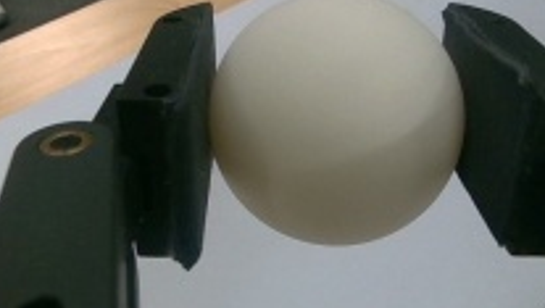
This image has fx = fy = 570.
- Using depth, how far is the spot at (535, 275) from the spot at (53, 43)? No need to be exact. Don't use digits.
- three hundred eighty millimetres
- Is the separation between the spot at (256, 301) and the camera under 100 millimetres?
- no
- The spot at (427, 251) is how far from the spot at (496, 254)? No need to be exact. Don't use digits.
- thirty-eight millimetres
- If you stretched a string from the spot at (256, 301) straight to the spot at (298, 246), how long would it be? No need to be exact. Don't use digits.
- thirty-eight millimetres
